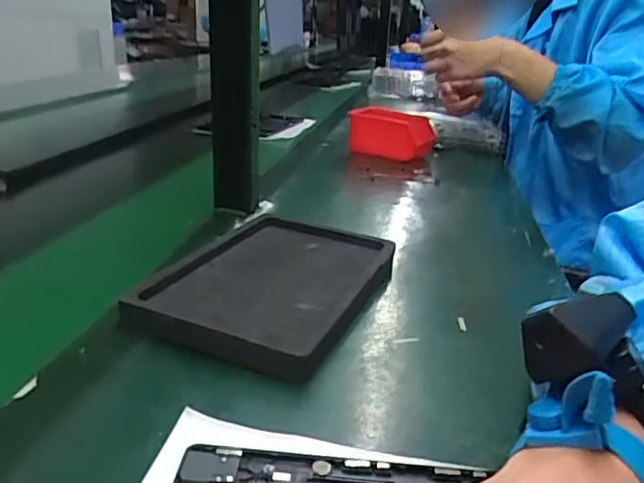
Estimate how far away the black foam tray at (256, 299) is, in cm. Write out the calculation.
Endpoints: (120, 316), (394, 243)
Actual size ≈ 25.3 cm
Apparent size = √((394 − 120)² + (316 − 243)²) = 284 px
Focal length ≈ 580 px
Depth = focal length × actual size ÷ apparent size = 580 × 25.3 ÷ 284 = 51.7 cm
